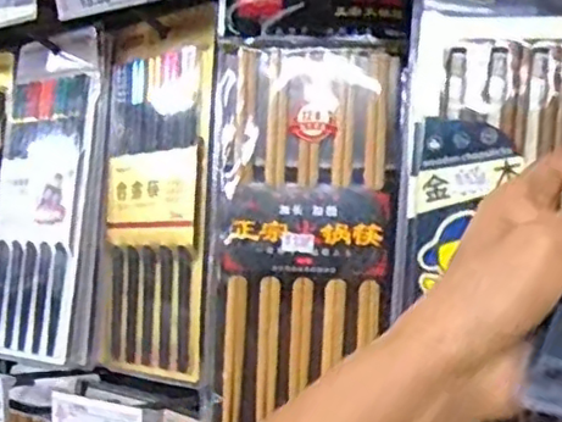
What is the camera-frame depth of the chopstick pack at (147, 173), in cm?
58.5
